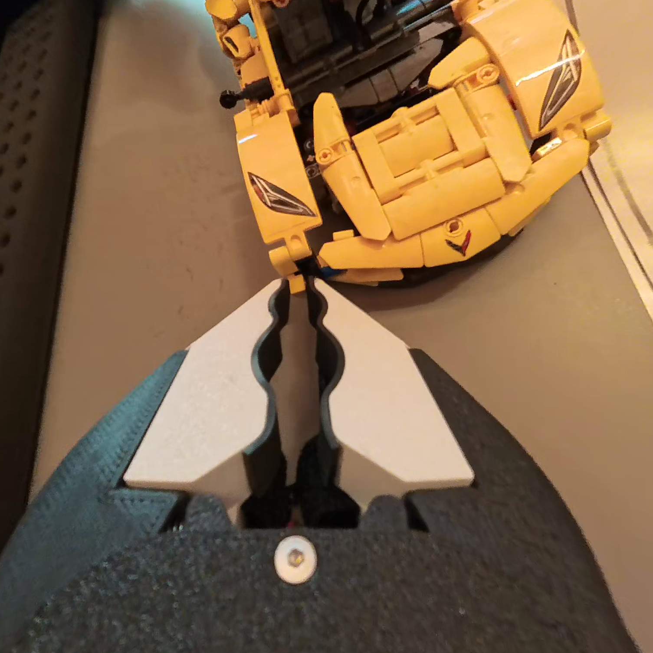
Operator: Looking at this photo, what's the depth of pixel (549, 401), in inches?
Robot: 5.3
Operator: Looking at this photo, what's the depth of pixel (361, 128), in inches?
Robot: 5.8
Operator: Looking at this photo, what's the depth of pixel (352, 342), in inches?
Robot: 3.9
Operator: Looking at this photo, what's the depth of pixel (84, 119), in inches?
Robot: 10.2
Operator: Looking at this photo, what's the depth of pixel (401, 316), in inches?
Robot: 6.2
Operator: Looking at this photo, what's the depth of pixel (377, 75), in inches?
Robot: 5.5
